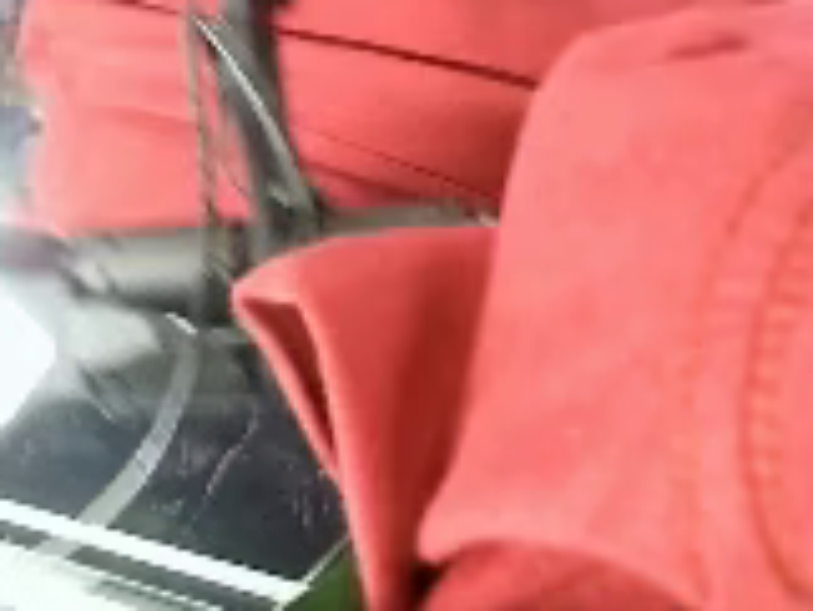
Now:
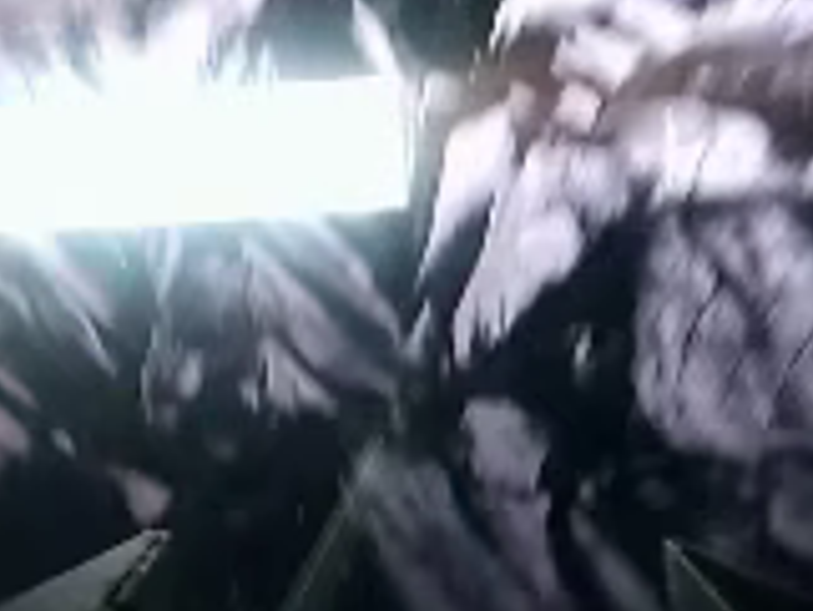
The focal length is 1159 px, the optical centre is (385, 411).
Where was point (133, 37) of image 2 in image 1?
out of view
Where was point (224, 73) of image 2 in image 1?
out of view
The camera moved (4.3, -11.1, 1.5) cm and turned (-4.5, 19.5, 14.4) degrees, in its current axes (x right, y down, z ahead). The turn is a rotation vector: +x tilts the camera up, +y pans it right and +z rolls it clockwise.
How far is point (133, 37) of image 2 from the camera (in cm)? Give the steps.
Match in image 1: out of view, so can't triangulate
Depth ≈ 33.3 cm
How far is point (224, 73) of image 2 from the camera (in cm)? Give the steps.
Match in image 1: out of view, so can't triangulate
Depth ≈ 33.2 cm
